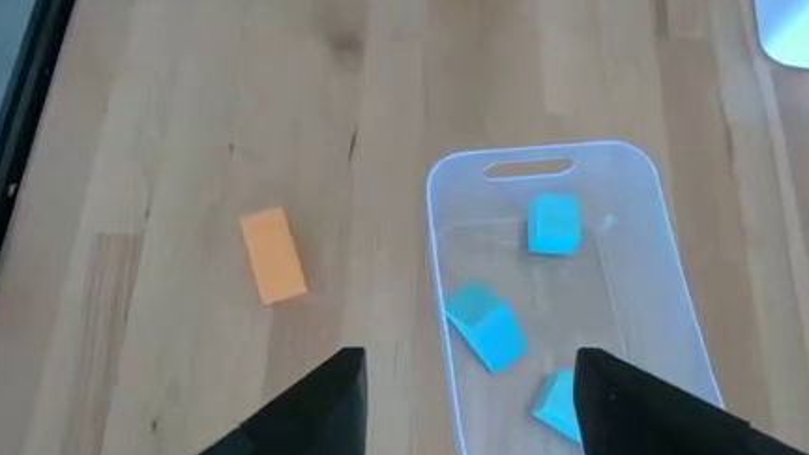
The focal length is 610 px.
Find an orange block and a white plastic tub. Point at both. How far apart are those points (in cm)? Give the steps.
Orange block: at (278, 270), depth ≈ 40.4 cm
White plastic tub: at (602, 298), depth ≈ 42.0 cm
Gap across the image ≈ 22.3 cm
Depth gap = 42.0 - 40.4 = 1.6 cm
Straight-line distance = sqrt(gap across the image^2 + depth gap^2) = sqrt(22.3^2 + 1.6^2) = 22.4 cm
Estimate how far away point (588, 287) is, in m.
0.423
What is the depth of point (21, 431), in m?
0.372
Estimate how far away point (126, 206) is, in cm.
42.8
